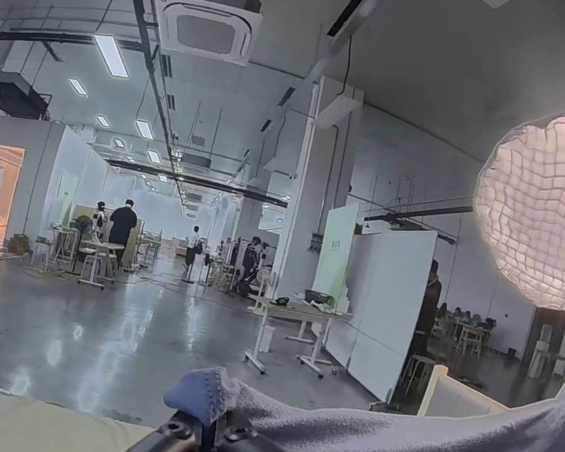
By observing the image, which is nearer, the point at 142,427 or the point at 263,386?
the point at 142,427

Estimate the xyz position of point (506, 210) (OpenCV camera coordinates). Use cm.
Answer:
(96.1, -9.1, 123.3)

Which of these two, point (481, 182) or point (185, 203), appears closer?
point (481, 182)

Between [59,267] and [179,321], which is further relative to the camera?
[59,267]

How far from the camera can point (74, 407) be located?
147.7 centimetres

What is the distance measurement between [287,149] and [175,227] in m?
3.07

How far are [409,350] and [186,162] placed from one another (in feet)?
20.16

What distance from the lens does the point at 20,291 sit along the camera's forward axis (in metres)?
3.26

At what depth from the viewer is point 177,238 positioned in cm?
697.0

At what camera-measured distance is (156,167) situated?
23.296 ft

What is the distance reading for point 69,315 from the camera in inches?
122.80

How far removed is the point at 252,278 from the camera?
23.302ft

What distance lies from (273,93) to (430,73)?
3419 mm

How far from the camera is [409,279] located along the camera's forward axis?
3207 millimetres

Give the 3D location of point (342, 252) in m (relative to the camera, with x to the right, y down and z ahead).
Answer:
(0.809, 0.346, 4.411)

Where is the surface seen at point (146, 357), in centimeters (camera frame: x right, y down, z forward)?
(-123.8, 120.8, 269.7)

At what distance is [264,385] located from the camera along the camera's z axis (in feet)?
9.28

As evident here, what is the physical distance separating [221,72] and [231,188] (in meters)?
2.60

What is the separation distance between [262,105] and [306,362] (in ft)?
19.74

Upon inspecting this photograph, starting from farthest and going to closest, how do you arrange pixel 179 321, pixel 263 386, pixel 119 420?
pixel 179 321
pixel 263 386
pixel 119 420

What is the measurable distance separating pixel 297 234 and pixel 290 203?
71.3 cm

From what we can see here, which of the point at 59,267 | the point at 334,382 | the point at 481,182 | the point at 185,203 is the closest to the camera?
the point at 481,182

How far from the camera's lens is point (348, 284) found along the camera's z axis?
14.790ft
